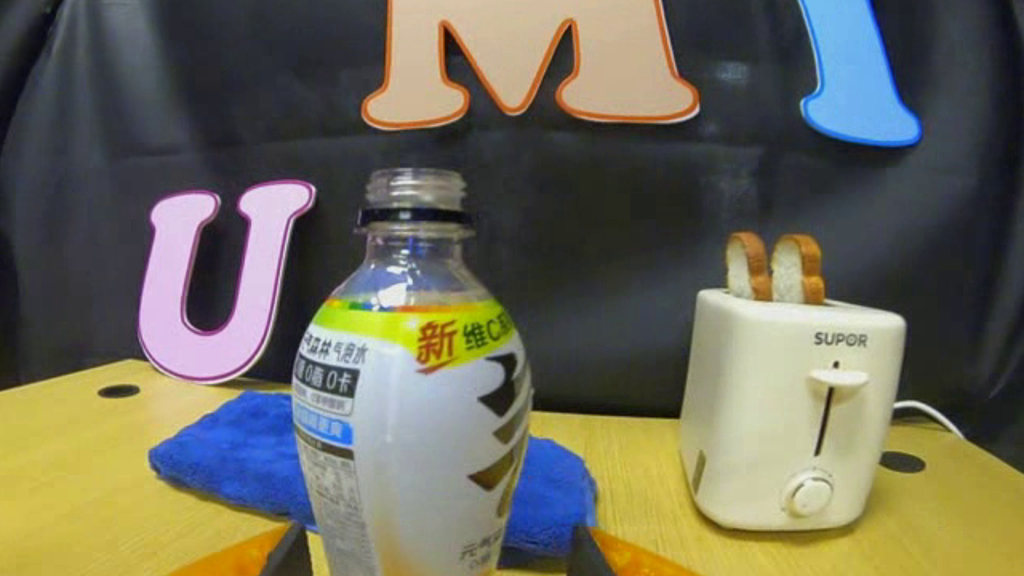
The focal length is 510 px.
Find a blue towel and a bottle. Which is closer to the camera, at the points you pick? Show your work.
Blue towel: at (228, 458), depth ≈ 30.1 cm
Bottle: at (412, 367), depth ≈ 10.0 cm
Compare the depths: 10.0 < 30.1
Answer: bottle
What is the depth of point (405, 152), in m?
0.511
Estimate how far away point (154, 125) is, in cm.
60.0
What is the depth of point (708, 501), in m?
0.260
